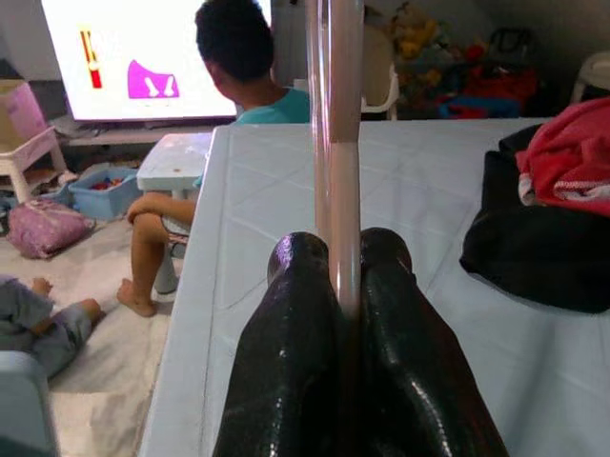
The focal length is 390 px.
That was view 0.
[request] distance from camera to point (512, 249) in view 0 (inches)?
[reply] around 11.9 inches
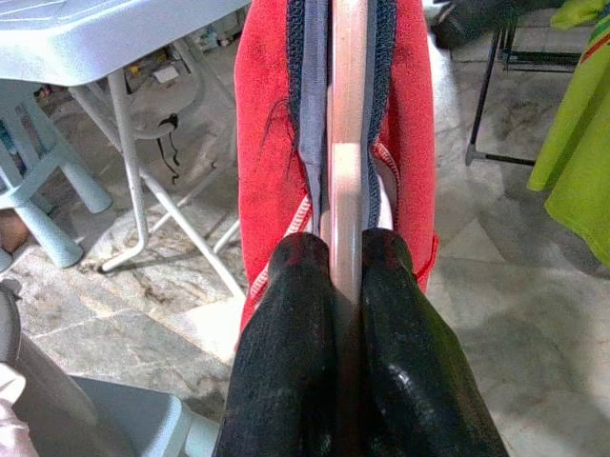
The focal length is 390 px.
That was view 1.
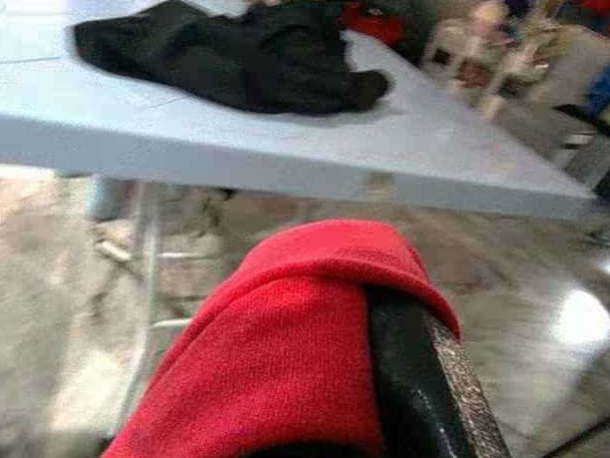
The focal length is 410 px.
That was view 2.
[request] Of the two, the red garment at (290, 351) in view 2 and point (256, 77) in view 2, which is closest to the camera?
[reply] the red garment at (290, 351) in view 2
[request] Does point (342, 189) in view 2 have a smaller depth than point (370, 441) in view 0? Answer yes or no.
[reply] no
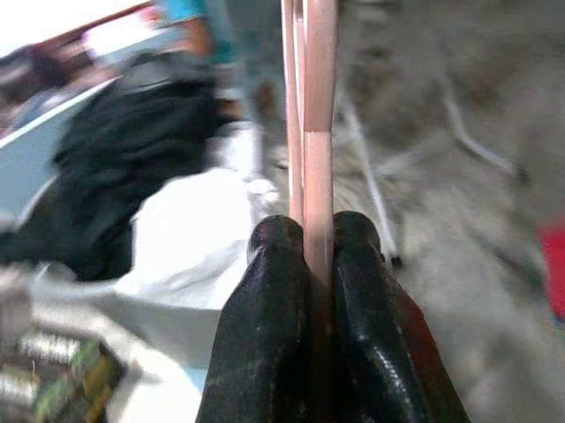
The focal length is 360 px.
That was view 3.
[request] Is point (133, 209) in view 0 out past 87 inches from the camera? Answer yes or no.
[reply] no
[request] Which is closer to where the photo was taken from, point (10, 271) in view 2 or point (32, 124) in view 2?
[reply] point (32, 124) in view 2
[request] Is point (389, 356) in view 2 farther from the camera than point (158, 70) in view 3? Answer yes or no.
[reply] no
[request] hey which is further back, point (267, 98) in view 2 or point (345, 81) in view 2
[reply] point (345, 81) in view 2
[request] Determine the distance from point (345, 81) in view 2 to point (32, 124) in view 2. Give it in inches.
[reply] around 12.1 inches
